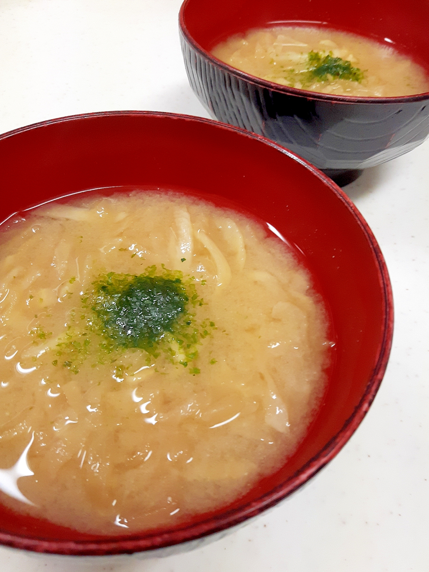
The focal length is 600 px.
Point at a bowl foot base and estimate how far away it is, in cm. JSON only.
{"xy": [343, 175], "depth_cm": 22.7}
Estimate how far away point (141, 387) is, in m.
0.167
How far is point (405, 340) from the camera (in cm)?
19.8
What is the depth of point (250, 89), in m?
0.193
